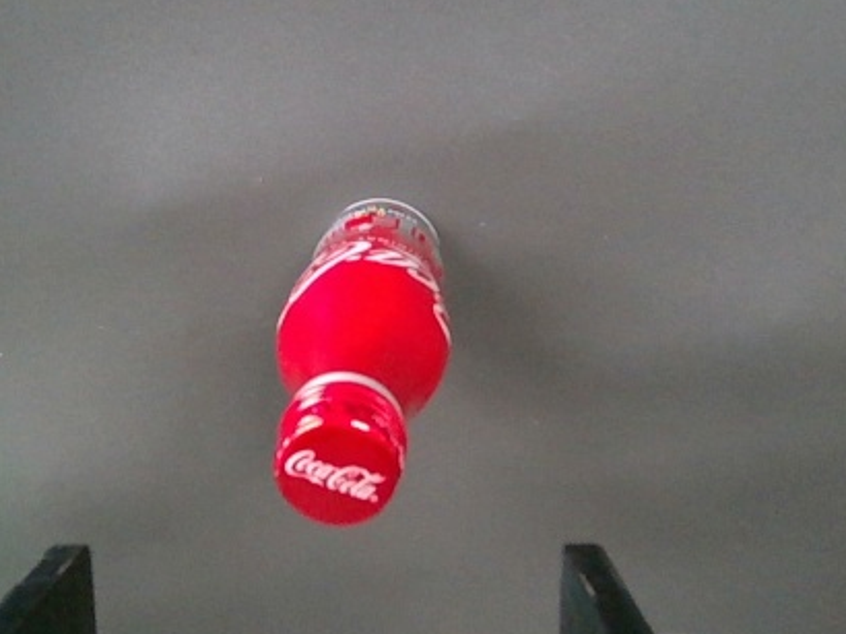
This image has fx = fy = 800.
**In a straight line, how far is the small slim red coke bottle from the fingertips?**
2.9 inches

